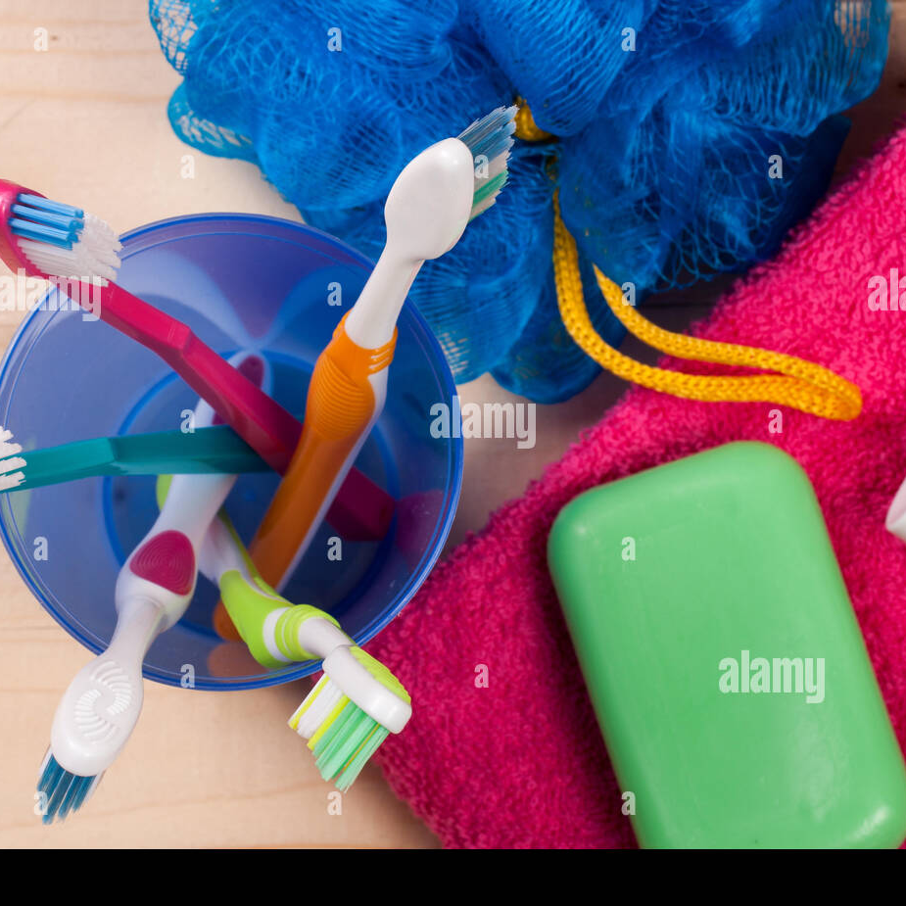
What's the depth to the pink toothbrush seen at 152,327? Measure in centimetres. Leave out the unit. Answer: 24.8
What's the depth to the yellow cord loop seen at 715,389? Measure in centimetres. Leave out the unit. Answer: 30.4
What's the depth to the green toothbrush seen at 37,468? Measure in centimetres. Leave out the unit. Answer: 24.0
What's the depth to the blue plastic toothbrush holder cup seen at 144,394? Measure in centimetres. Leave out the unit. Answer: 30.1
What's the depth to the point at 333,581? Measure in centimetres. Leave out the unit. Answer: 29.9
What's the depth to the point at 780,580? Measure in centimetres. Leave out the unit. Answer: 29.6
